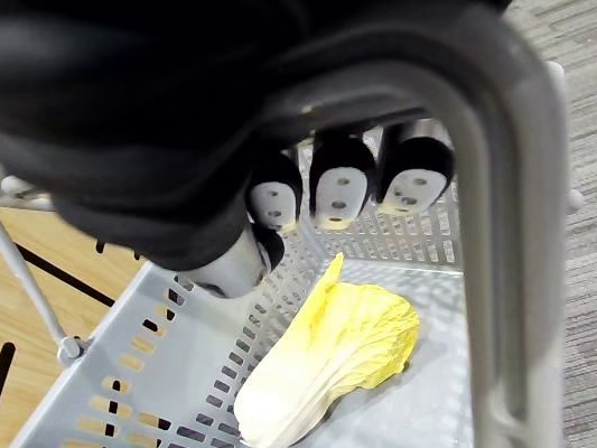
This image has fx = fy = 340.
Say whether the point at [170, 357] sits closer to the lens than the point at [591, 86] does.

Yes.

If I'm looking through this camera, how far away is the point at [96, 215] (cm)?

~6.5 cm.

Which sits in front relative to the camera, the point at [540, 44] or the point at [159, 411]?

The point at [159, 411].

What depth would a depth sensor at the camera report for the point at [432, 343] (cm)?

~30.2 cm.

What depth would a depth sensor at the camera report for the point at [146, 235] (cm)?

~7.0 cm.

Give the 3D distance separating the point at [96, 215] and the point at [540, 44]. (Unit: cm)

~123.9 cm.

